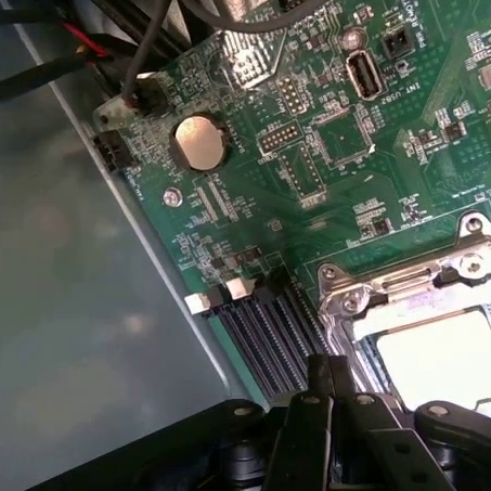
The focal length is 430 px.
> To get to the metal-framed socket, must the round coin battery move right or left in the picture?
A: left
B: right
B: right
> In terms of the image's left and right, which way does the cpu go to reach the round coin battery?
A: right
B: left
B: left
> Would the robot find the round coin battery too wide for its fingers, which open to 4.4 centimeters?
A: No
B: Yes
A: No
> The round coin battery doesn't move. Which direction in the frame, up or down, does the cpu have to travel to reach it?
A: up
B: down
A: up
